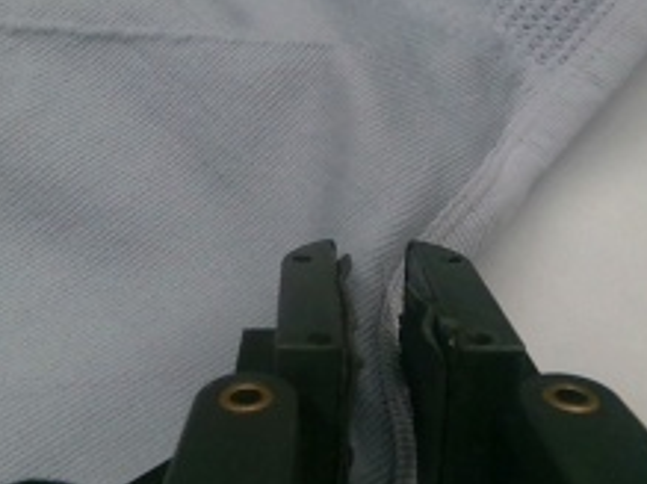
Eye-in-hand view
Q: Could you estimate how far the spot at (217,293) is from the camera?
A: About 11.5 cm
Q: Depth of the spot at (31,243) from the viewer?
A: About 12.7 cm
Q: Does the spot at (364,252) lie beyond 20 cm of the camera?
A: No
Q: The spot at (31,243) is how far from the spot at (302,75)?
A: About 6.7 cm
Q: Is the distance from the camera to the spot at (302,75) smaller than the distance from the camera to the spot at (418,231)?
A: No
Q: I need to know which of the spot at (308,340) and the spot at (282,90) is farther from the camera.
A: The spot at (282,90)
